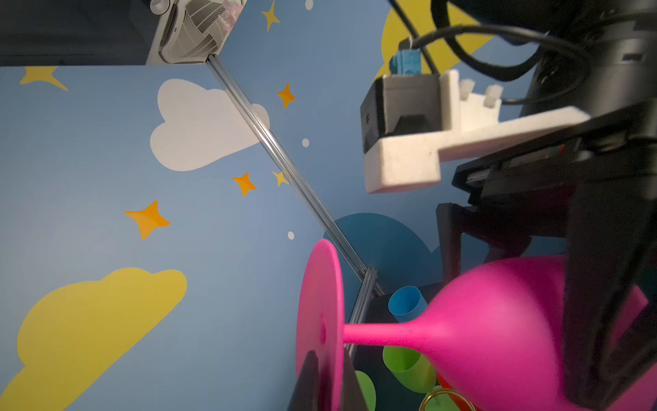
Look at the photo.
Query: Looking at this photo, is the surface at (240, 20) farther from the camera than the surface at (314, 379)? (Y/N)
Result: Y
Query: Say the depth of the surface at (136, 72). Say it as you would aloud.
Result: fifty-two centimetres
Query: What's the depth of the surface at (351, 153) in this frame? Say it as you would aloud.
Result: seventy centimetres
